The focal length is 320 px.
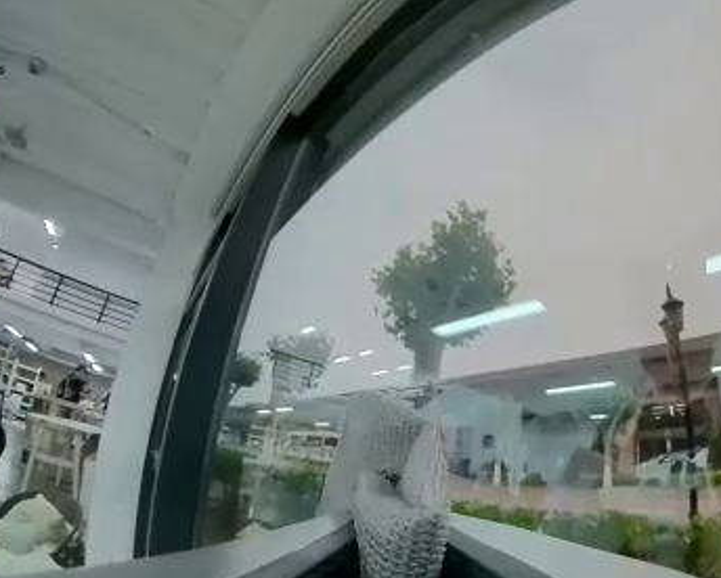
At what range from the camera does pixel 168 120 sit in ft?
5.38

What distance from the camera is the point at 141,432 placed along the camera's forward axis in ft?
4.63

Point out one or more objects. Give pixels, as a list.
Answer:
- cloth [388, 537]
- glass [686, 235]

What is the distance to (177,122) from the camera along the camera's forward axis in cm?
165.9

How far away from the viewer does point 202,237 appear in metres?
1.92
